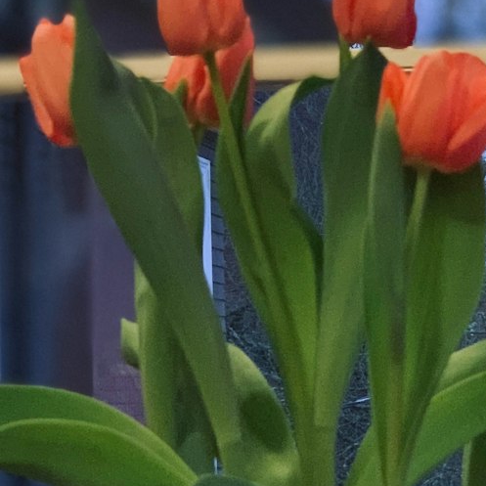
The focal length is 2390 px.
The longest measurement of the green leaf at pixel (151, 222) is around 156 mm.
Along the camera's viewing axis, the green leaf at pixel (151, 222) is 775 mm out.
